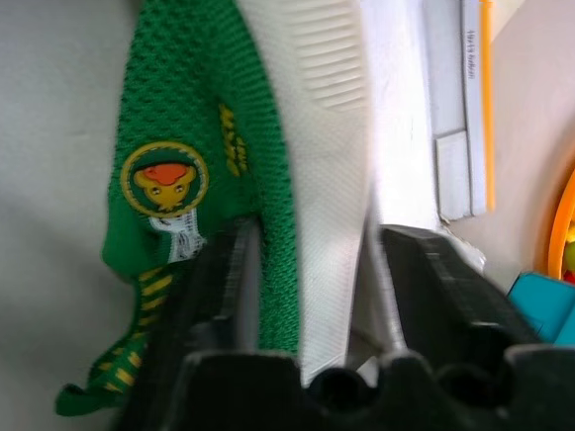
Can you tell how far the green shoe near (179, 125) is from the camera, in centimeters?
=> 9.8 centimeters
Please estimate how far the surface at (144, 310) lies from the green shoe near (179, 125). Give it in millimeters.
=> 58 millimeters
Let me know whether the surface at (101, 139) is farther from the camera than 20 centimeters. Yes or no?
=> no
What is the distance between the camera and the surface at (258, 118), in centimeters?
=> 8.9 centimeters
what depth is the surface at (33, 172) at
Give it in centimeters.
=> 9.4 centimeters
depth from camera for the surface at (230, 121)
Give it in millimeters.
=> 97 millimeters
